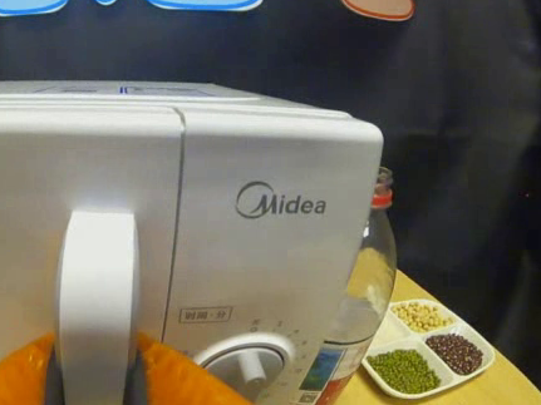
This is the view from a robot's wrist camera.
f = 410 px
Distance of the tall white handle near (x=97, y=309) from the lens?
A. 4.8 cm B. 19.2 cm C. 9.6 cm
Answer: C. 9.6 cm
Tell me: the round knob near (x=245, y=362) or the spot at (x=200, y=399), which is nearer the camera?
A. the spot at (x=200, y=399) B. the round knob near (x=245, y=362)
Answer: A. the spot at (x=200, y=399)
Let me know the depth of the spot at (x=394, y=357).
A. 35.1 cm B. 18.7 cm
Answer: A. 35.1 cm
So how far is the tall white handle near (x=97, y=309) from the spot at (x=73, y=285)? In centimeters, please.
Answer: 1.0 cm
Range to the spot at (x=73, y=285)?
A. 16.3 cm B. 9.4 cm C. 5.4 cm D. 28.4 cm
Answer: B. 9.4 cm
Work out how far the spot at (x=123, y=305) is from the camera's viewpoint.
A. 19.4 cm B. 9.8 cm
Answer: B. 9.8 cm
